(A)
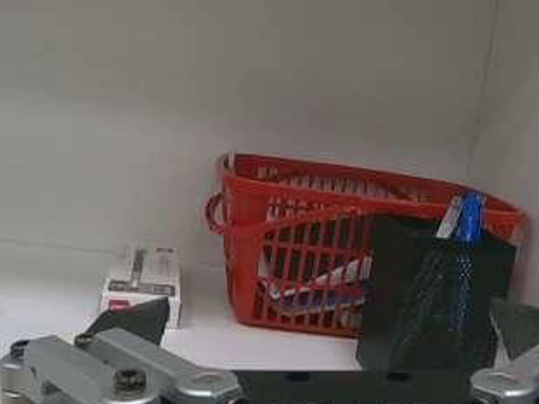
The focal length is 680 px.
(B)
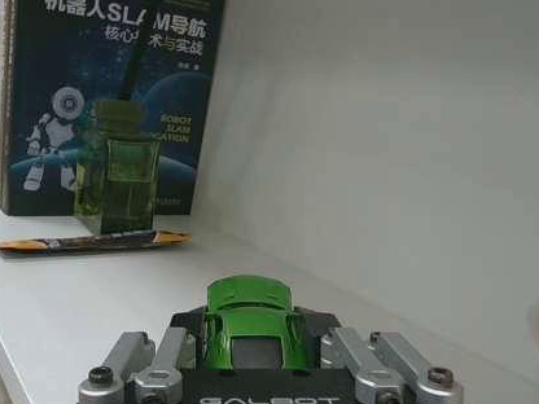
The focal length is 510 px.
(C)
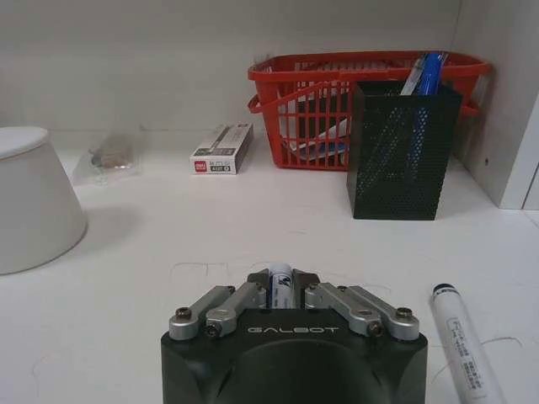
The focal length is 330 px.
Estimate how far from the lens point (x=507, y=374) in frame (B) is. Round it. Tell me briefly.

Approximately 29 centimeters.

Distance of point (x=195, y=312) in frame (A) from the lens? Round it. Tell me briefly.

Its depth is about 55 centimeters.

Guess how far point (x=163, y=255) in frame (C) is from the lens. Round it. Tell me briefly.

About 27 centimeters from the camera.

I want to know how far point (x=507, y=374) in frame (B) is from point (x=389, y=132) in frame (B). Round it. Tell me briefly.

They're about 16 centimeters apart.

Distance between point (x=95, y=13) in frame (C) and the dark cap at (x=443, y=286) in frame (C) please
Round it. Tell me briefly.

My estimate is 60 centimeters.

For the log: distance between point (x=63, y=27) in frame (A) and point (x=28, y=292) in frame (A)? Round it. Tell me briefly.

Just about 25 centimeters.

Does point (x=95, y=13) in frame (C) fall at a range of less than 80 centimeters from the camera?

Yes

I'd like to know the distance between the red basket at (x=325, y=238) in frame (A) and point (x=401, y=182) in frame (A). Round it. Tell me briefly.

Somewhere around 20 centimeters.

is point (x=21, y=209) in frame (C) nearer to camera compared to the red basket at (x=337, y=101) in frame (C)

Yes

